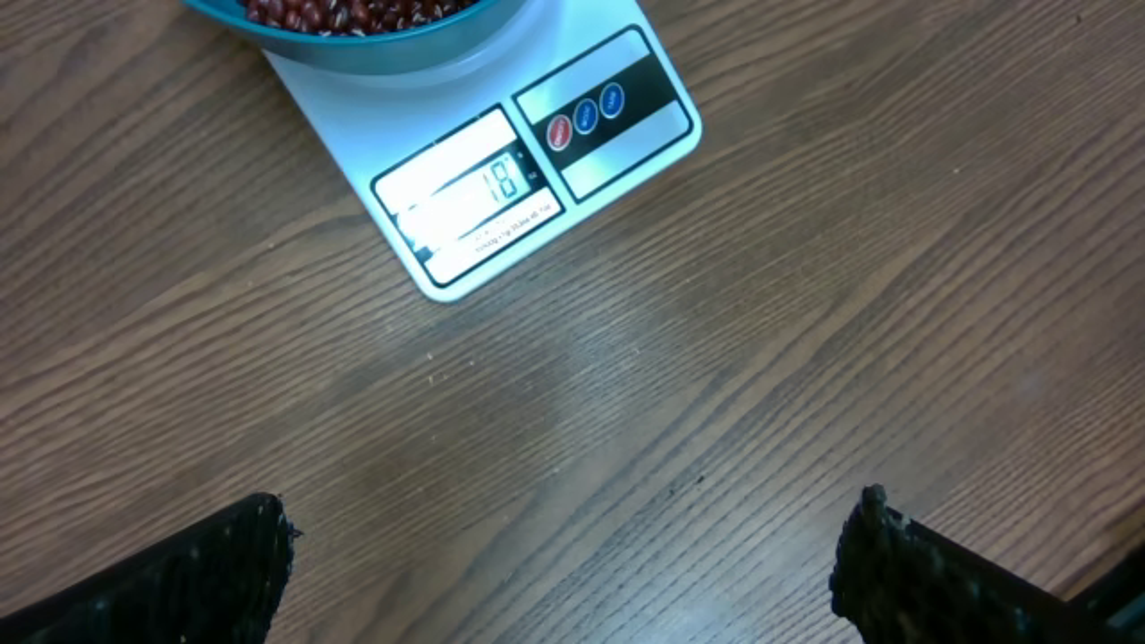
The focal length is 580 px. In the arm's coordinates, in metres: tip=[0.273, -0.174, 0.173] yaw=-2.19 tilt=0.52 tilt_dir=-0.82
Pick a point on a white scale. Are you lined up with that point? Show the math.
White scale: at (487, 145)
Where the gripper would land: (528, 413)
Error right in the image ≈ -0.021 m
Error up in the image ≈ 0.120 m
Image right, in the arm's axes = (cos(yaw), sin(yaw)) = (cos(-2.19), sin(-2.19)) = (-0.580, -0.814)
Image up, in the arm's axes = (-sin(yaw), cos(yaw)) = (0.814, -0.580)
Move = error right × image right + error up × image up = -0.021 × (-0.580, -0.814) + 0.120 × (0.814, -0.580) = (0.110, -0.053) m
Goal = tip + move = (0.273, -0.174) + (0.110, -0.053) = (0.383, -0.227) m
Distance to move = √(0.110² + (-0.053)²) = 0.122 m
Lined up (within 0.02 m)? 0.122 ≥ 0.02, so no
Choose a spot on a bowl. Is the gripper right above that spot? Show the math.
Bowl: at (412, 50)
Where the gripper would land: (528, 413)
Error right in the image ≈ -0.046 m
Error up in the image ≈ 0.135 m
Image right, in the arm's axes = (cos(yaw), sin(yaw)) = (cos(-2.19), sin(-2.19)) = (-0.580, -0.814)
Image up, in the arm's axes = (-sin(yaw), cos(yaw)) = (0.814, -0.580)
Move = error right × image right + error up × image up = -0.046 × (-0.580, -0.814) + 0.135 × (0.814, -0.580) = (0.137, -0.041) m
Goal = tip + move = (0.273, -0.174) + (0.137, -0.041) = (0.410, -0.215) m
Distance to move = √(0.137² + (-0.041)²) = 0.143 m
Lined up (within 0.02 m)? 0.143 ≥ 0.02, so no
